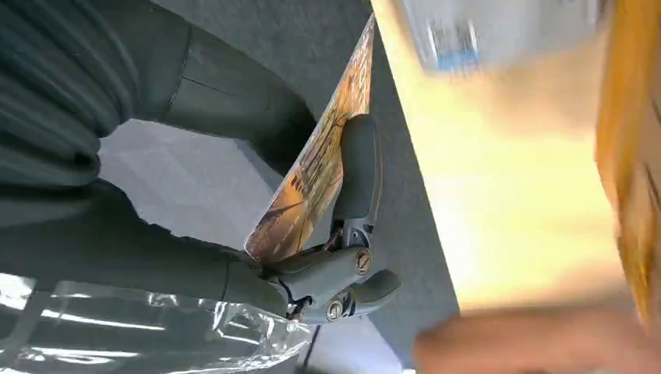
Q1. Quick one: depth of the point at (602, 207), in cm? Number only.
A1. 25.8

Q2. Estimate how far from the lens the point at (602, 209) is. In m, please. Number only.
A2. 0.260

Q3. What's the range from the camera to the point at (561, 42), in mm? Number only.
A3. 171

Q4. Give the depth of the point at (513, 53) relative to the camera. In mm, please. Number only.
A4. 179

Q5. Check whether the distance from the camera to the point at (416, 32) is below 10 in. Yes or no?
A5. Yes.

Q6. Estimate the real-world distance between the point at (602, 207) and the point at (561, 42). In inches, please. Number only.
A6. 6.1

